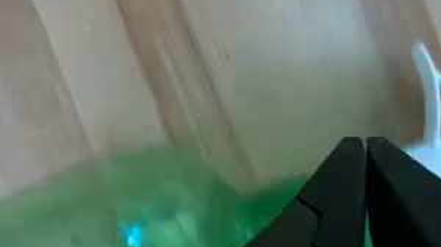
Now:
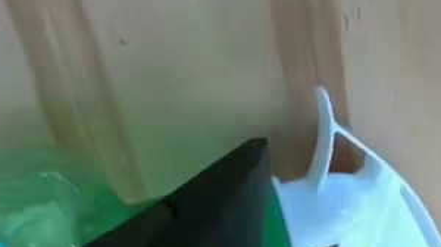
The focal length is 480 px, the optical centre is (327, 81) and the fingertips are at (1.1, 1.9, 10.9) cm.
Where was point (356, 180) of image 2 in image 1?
out of view
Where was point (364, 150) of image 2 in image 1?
out of view
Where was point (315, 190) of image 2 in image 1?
[430, 148]
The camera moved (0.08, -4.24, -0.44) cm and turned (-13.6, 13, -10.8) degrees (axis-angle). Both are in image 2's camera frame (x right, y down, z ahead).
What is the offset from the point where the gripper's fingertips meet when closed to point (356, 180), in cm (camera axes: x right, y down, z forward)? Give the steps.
In image 1: out of view, so can't triangulate
Estimated depth: about 14.7 cm
Right of the camera = (x - centre x) * depth / focal length = (356 - 327) * 14.7 / 480 = 0.9 cm
Down from the camera = (y - centre y) * depth / focal length = (180 - 81) * 14.7 / 480 = 3.0 cm
Offset = (right, down, depth) - fingertips = (0.9, 3.0, 14.7) - (1.1, 1.9, 10.9) = (-0.2, 1.1, 3.8) cm
Would closing now pinch that exact spot? no
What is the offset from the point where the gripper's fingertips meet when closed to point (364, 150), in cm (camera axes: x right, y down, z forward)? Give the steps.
In image 1: out of view, so can't triangulate
Estimated depth: about 15.2 cm
Right of the camera = (x - centre x) * depth / focal length = (364 - 327) * 15.2 / 480 = 1.2 cm
Down from the camera = (y - centre y) * depth / focal length = (150 - 81) * 15.2 / 480 = 2.2 cm
Offset = (right, down, depth) - fingertips = (1.2, 2.2, 15.2) - (1.1, 1.9, 10.9) = (0.1, 0.3, 4.3) cm
Would closing now pinch that exact spot? no
